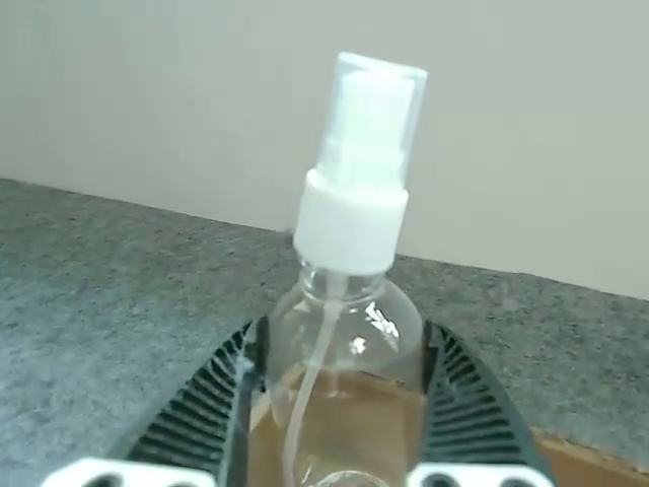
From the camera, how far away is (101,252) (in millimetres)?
333

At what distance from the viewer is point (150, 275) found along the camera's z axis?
304 mm

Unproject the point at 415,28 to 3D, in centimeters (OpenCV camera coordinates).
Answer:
(4.3, -11.7, 25.0)

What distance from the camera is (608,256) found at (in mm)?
263

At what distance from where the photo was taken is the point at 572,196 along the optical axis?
25.7cm

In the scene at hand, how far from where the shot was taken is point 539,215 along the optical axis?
269 millimetres

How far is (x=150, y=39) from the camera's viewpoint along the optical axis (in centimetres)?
32.4

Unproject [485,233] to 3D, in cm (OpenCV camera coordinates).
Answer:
(9.4, -0.6, 28.8)

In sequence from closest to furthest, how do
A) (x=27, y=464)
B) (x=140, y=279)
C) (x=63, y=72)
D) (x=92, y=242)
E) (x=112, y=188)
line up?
(x=27, y=464) < (x=140, y=279) < (x=92, y=242) < (x=63, y=72) < (x=112, y=188)

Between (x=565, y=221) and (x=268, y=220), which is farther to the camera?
(x=268, y=220)

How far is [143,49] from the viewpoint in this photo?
330 millimetres

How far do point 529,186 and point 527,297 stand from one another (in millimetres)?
65

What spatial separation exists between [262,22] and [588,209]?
0.22 metres

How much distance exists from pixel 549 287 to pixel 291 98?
201 millimetres

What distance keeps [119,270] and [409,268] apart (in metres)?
0.20

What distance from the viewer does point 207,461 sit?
82mm

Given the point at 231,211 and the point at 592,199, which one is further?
the point at 231,211

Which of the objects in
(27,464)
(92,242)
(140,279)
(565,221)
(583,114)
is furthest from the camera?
(92,242)

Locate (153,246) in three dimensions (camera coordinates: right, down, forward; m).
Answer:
(-0.135, 0.001, 0.338)

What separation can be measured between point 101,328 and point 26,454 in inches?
3.15

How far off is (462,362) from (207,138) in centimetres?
29.2

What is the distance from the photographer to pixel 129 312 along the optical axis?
10.66 inches

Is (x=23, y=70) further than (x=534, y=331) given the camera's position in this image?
Yes
